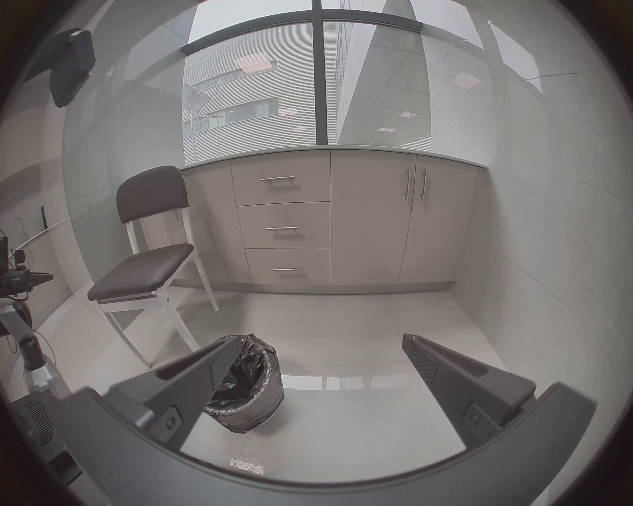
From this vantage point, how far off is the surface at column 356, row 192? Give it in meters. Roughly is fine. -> 0.70 meters
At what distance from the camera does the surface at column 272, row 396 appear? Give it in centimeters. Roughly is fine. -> 35 centimeters
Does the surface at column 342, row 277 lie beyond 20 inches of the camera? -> Yes
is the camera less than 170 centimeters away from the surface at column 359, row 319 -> Yes
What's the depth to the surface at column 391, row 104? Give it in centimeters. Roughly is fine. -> 86 centimeters
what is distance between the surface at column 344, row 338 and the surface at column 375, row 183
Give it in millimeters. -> 703 millimeters
